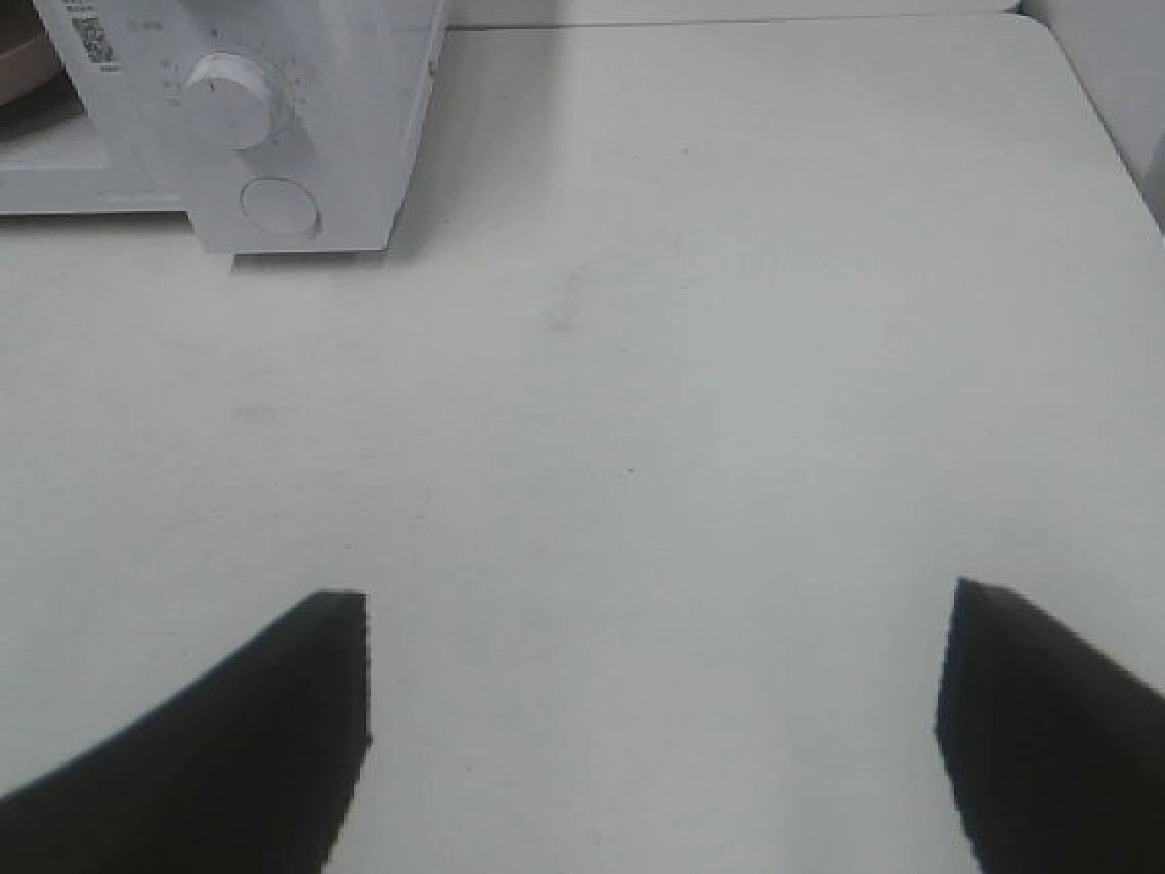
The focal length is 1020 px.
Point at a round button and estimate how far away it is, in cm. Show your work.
Location: (279, 205)
Opposite edges: (242, 207), (318, 207)
Apparent span = 318 - 242 = 76 px
Actual span ≈ 3.6 cm
Depth = focal length × actual span / apparent span = 1020 × 3.6 / 76 = 48.3 cm
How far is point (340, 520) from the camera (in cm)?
42.8
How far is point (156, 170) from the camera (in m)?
0.490
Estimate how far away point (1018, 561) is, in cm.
40.7
